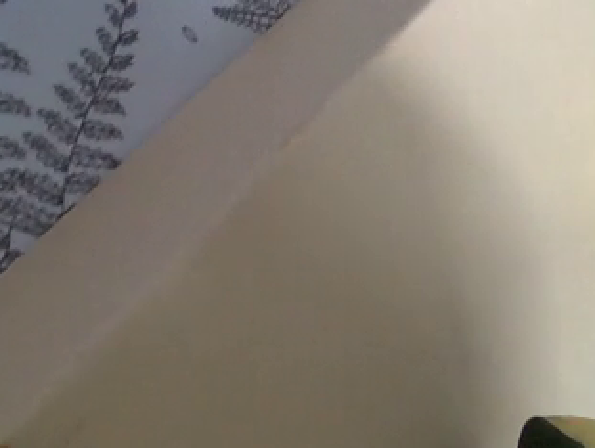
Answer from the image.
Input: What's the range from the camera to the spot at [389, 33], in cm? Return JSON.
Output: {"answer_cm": 9.6}
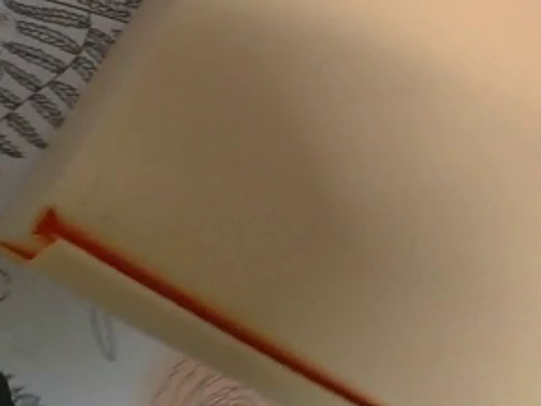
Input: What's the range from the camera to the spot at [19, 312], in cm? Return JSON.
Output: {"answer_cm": 13.7}
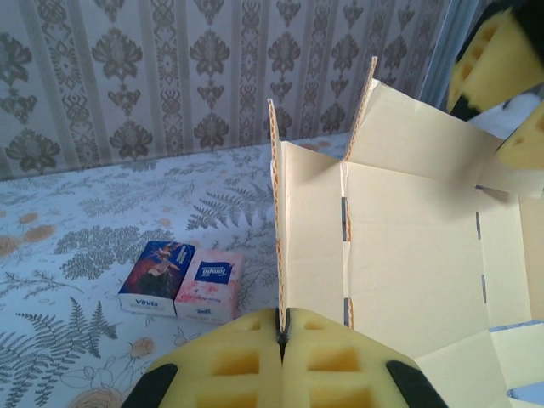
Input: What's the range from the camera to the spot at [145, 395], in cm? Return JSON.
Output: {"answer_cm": 5.4}
